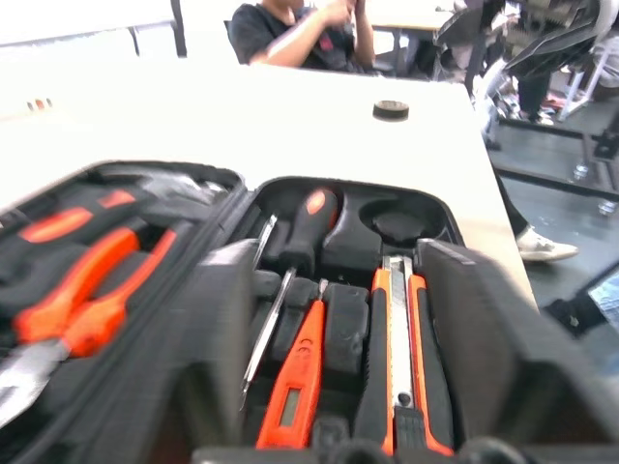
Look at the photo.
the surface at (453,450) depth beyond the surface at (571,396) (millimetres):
72
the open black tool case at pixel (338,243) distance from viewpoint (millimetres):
232
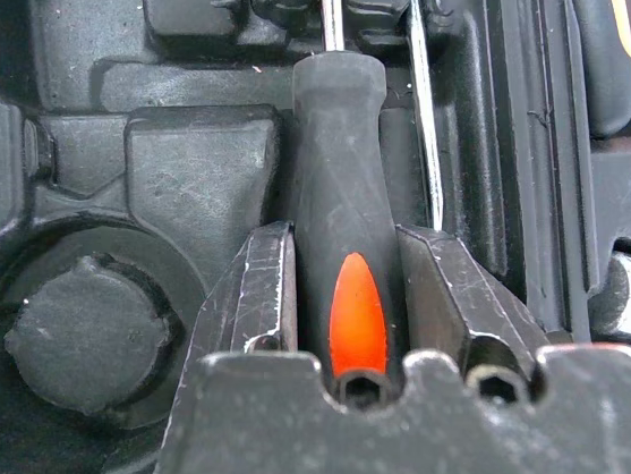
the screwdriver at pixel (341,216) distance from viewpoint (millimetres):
83
